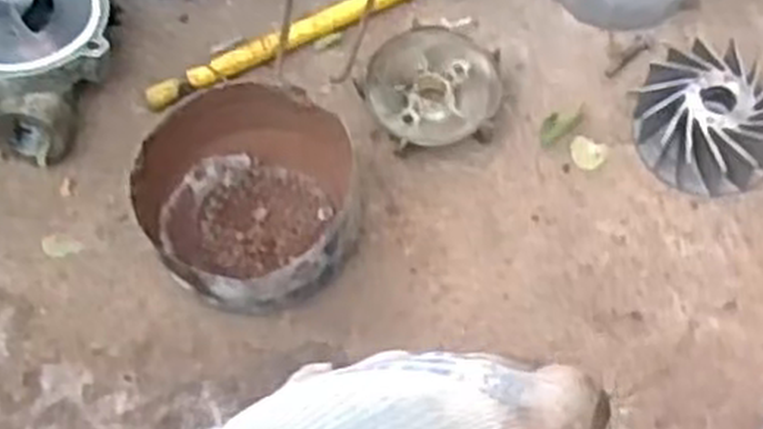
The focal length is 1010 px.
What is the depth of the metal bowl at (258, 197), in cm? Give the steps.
Edge pixels: (128, 192), (359, 192)
Physical size ≈ 20.0 cm
Size in the image = 359 − 128 = 231 px
Depth = focal length × physical size / size in the image = 1010 × 20.0 / 231 = 87.4 cm
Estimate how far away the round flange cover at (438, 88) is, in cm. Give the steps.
Edge pixels: (355, 85), (503, 85)
Physical size ≈ 13.8 cm
Size in the image = 503 − 355 = 148 px
Depth = focal length × physical size / size in the image = 1010 × 13.8 / 148 = 94.2 cm
